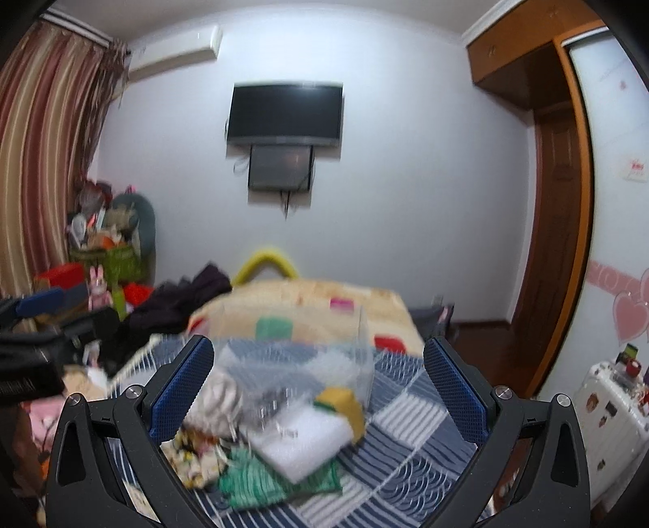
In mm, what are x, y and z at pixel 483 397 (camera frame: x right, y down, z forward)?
(57, 44, 64)

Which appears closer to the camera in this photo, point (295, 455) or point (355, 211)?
point (295, 455)

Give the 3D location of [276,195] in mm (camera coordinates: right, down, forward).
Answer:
(-263, -475, 1548)

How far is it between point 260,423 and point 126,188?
6.839ft

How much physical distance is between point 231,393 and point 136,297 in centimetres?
106.0

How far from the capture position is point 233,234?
1.609m

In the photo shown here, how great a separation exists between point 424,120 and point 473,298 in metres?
1.430

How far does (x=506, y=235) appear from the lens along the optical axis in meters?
1.613

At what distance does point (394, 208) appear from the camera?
5.152 feet

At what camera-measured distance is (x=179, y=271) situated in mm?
1670

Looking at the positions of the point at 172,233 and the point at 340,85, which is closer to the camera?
the point at 340,85

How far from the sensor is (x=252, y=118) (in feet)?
4.413

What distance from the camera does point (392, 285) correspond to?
1719 millimetres

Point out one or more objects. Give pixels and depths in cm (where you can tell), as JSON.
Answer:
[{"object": "white suitcase", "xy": [609, 410]}, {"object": "white foam block", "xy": [302, 440], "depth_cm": 18.2}, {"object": "yellow sponge", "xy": [343, 406], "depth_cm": 22.4}]

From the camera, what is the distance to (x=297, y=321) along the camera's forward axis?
466mm

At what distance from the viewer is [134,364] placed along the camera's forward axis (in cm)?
34.3

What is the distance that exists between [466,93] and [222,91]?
5.961ft
